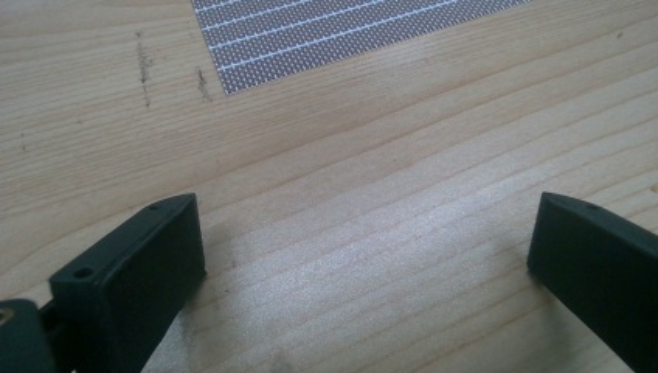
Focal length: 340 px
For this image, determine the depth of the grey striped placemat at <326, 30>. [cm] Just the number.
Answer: 14.2
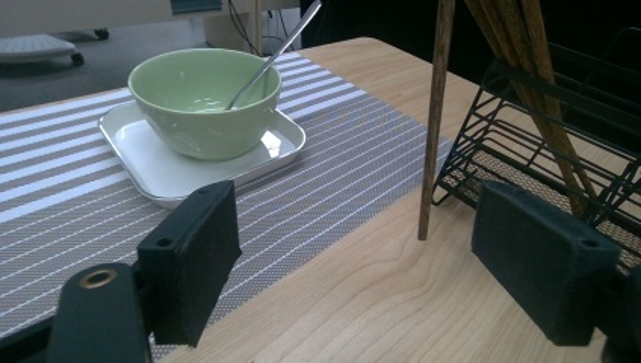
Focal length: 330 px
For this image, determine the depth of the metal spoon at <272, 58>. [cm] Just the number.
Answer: 30.4
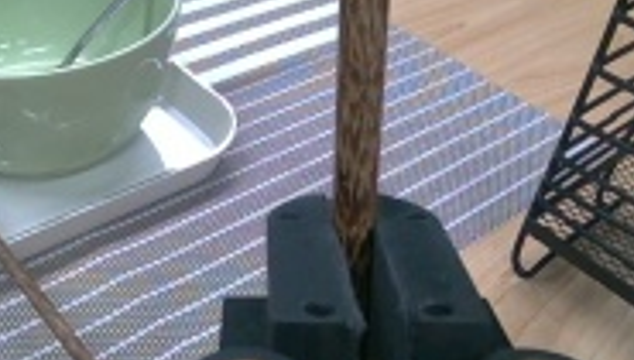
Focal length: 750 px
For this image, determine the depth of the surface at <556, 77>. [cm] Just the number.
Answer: 41.5
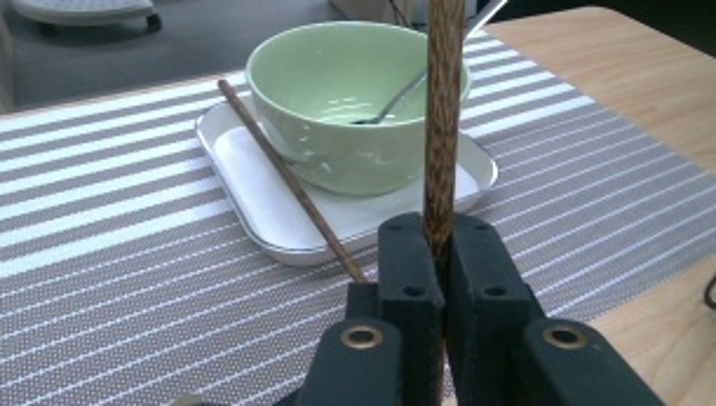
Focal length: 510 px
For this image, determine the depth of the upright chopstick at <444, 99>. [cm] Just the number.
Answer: 9.2
